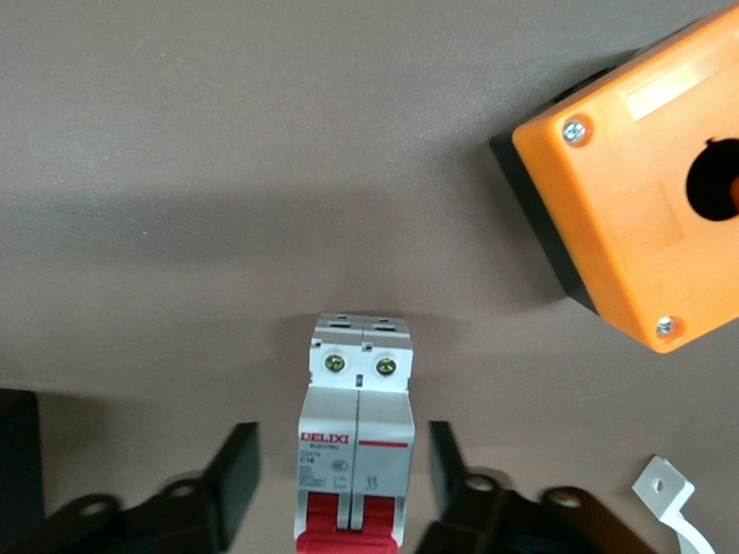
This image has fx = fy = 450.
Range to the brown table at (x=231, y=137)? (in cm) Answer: about 17.9 centimeters
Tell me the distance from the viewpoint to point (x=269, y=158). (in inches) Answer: about 7.1 inches
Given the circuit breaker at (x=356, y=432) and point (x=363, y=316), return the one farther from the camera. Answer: point (x=363, y=316)
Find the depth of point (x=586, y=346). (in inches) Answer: about 7.8 inches
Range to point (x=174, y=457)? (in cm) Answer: about 21.2 centimeters
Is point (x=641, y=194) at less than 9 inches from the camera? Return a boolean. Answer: true
